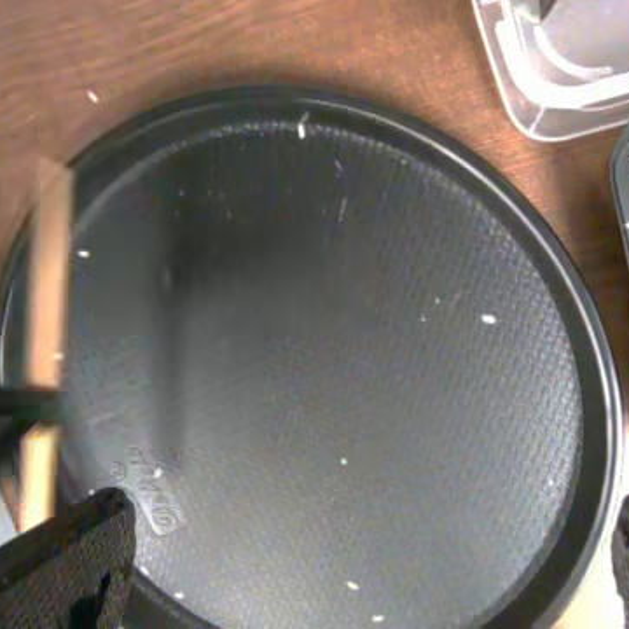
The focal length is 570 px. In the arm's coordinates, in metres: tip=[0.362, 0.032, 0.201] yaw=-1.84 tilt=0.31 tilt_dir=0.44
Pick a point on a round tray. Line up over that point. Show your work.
Round tray: pixel (341, 350)
Where the gripper would land: (455, 306)
Gap right in the picture ≈ -0.061 m
Gap up in the picture ≈ -0.027 m
Picture right, in the arm's axes = (cos(yaw), sin(yaw)) = (cos(-1.84), sin(-1.84)) = (-0.266, -0.964)
Picture up, in the arm's axes = (-sin(yaw), cos(yaw)) = (0.964, -0.266)
Move = gap right × picture right + gap up × picture up = -0.061 × (-0.266, -0.964) + (-0.027) × (0.964, -0.266) = (-0.010, 0.066) m
Goal = tip + move = (0.362, 0.032) + (-0.010, 0.066) = (0.352, 0.098) m
Distance to move = √((-0.010)² + 0.066²) = 0.067 m
Lined up already (within 0.02 m)? 0.067 ≥ 0.02, so no
